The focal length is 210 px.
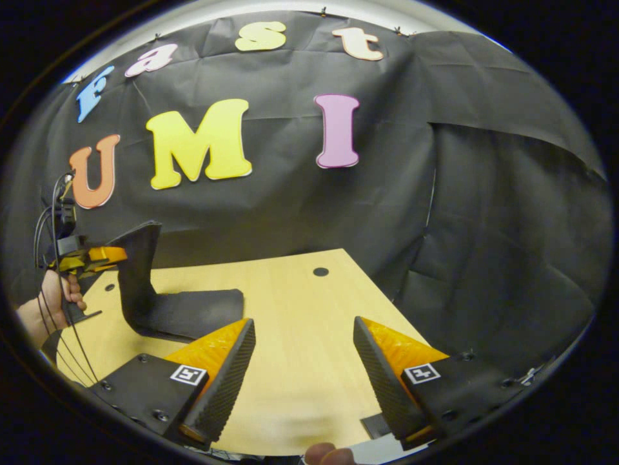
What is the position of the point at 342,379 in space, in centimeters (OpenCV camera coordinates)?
(6.5, 31.0, 29.0)

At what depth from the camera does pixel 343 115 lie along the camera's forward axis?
2.070 ft

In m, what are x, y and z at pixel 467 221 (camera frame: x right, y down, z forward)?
(0.670, -0.056, 0.684)

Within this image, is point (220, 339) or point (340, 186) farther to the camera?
point (340, 186)

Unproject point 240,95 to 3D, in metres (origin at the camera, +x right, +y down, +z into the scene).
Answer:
(-0.235, -0.543, 0.540)

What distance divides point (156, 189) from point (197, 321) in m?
0.517

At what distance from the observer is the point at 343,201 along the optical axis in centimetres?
74.4

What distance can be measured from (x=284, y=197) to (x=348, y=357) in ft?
1.864

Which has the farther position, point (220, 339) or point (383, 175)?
point (383, 175)

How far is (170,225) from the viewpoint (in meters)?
0.611

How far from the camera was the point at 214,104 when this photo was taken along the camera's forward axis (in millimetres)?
523

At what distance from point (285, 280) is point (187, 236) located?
397mm

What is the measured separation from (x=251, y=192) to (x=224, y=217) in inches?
5.20

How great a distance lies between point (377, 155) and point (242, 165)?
19.43 inches

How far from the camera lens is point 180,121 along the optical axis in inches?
20.04

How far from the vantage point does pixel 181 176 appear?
57.2 cm

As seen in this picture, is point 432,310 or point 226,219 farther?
point 432,310

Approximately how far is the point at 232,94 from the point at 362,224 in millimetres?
744

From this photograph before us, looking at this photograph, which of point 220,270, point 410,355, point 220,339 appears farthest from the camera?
point 220,270

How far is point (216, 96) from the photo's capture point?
519 mm

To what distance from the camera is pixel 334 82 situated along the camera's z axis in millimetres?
595

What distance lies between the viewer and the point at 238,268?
2.300 feet

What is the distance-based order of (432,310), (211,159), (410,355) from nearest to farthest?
(410,355)
(211,159)
(432,310)
